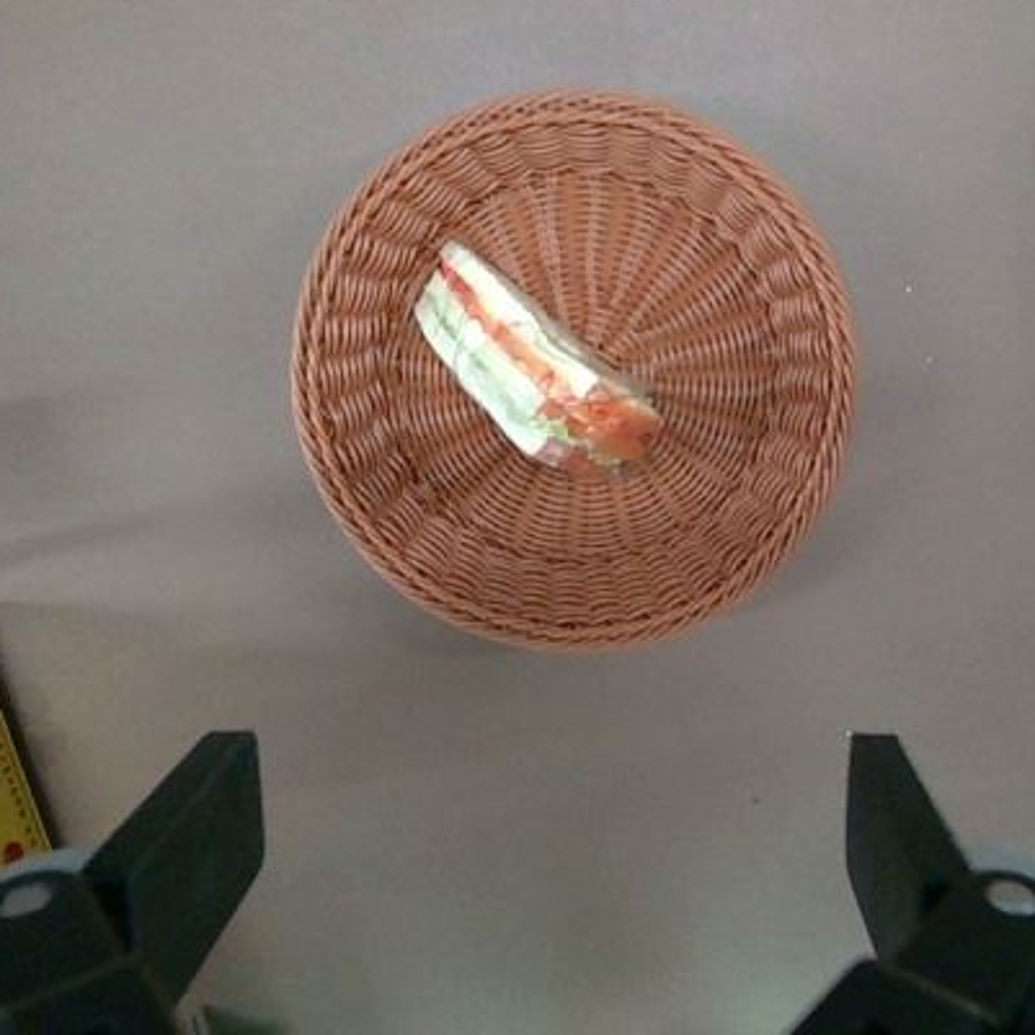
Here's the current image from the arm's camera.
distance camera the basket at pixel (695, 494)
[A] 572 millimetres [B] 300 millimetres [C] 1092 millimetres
A

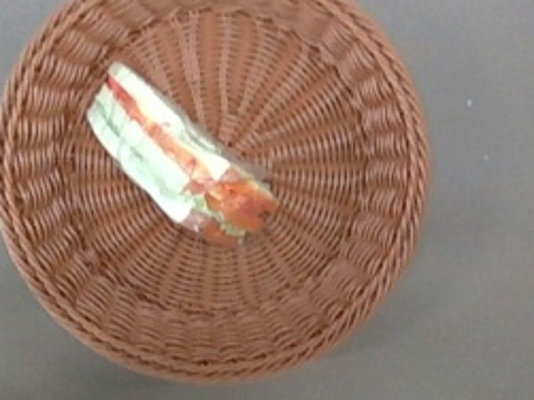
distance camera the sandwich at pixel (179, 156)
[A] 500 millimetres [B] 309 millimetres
A

